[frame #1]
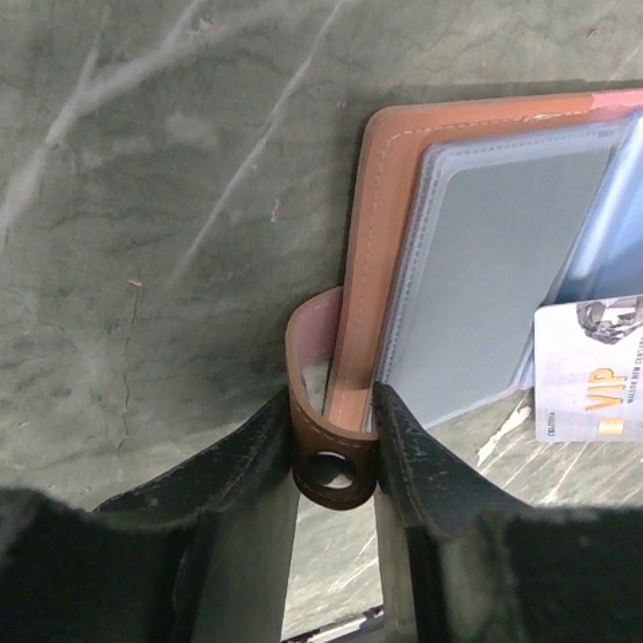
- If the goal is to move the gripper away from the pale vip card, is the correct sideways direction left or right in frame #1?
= left
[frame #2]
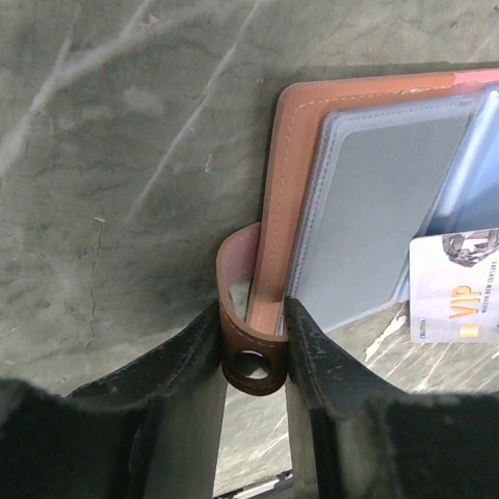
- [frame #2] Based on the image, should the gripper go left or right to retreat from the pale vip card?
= left
